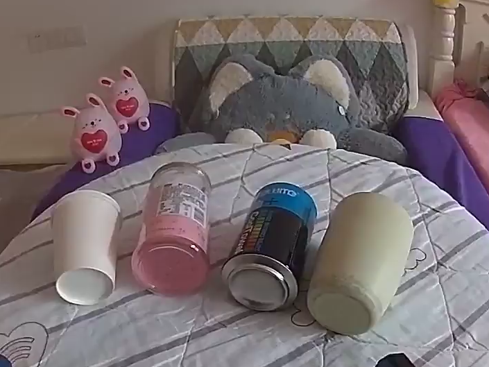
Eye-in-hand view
Query: Rotate the picture 90 degrees clockwise: which edge, bottom or top, is the white paper cup now closer to?
Result: Top
Query: Moving sideways at a steady speed, the white paper cup would exit the picture quickest by heading which way, right or left?
Result: Left
